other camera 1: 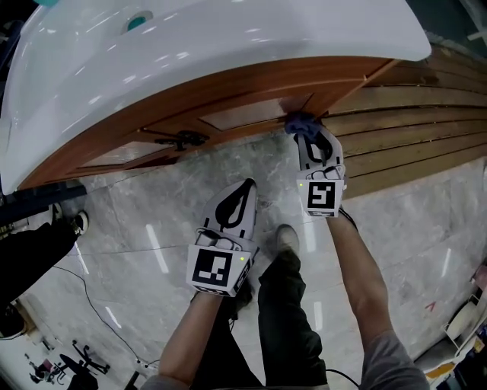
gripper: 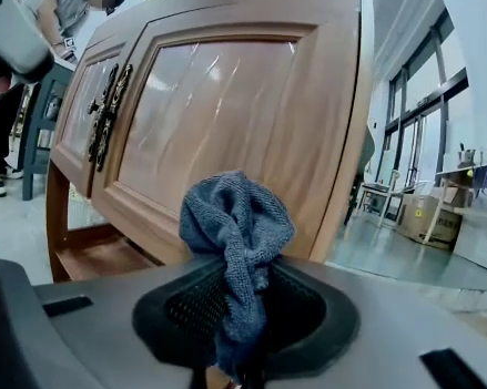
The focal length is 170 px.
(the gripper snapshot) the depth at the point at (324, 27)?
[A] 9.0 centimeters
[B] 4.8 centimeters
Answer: [A]
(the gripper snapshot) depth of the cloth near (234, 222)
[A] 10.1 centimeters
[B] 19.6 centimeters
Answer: [A]
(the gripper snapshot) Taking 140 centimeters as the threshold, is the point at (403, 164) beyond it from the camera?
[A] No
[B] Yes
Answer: [B]
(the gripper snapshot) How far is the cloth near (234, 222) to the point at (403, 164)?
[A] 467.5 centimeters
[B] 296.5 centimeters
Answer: [A]
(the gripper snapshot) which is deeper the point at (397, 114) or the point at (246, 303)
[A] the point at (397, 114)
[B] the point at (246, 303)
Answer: [A]
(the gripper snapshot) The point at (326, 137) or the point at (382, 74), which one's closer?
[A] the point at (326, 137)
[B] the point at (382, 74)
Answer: [A]
